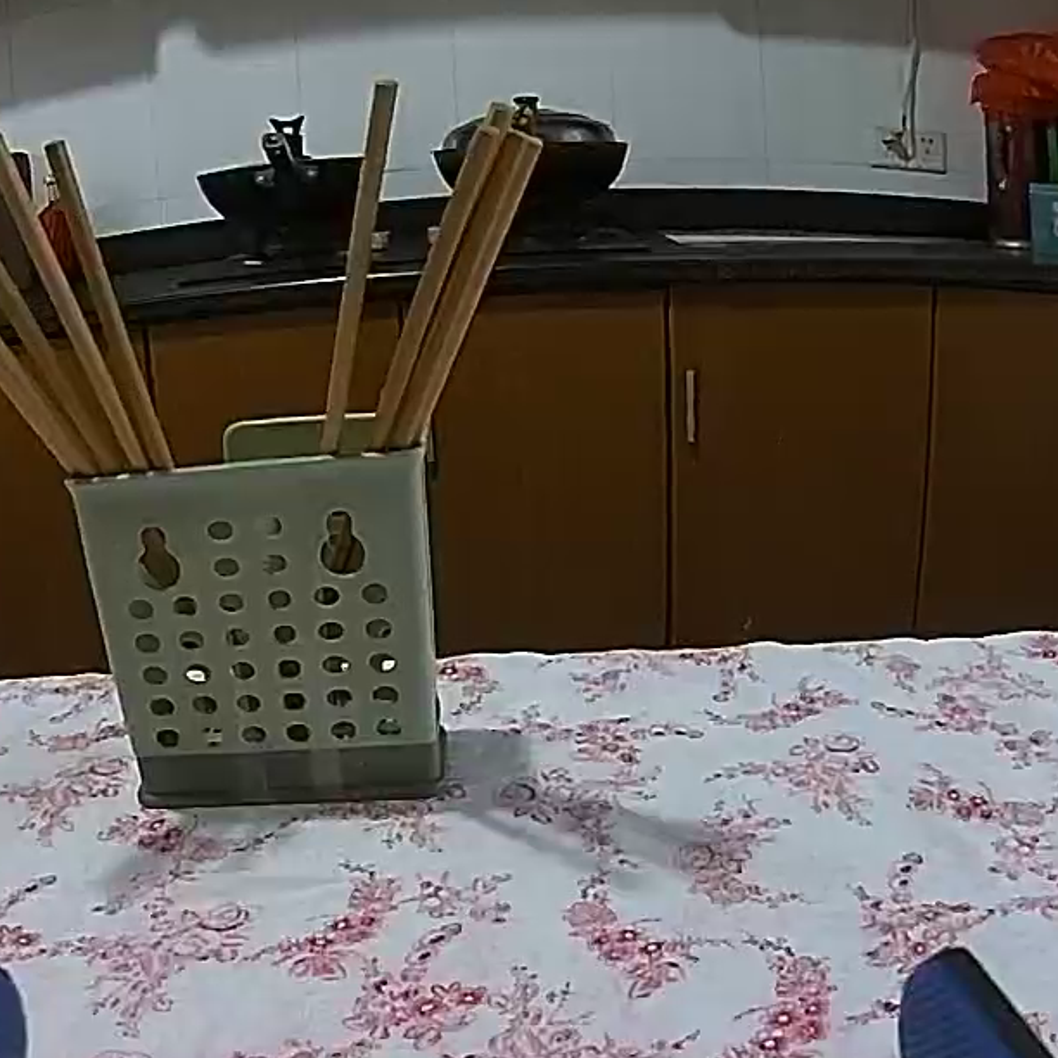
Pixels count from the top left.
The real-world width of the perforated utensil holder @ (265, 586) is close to 5.1 inches.
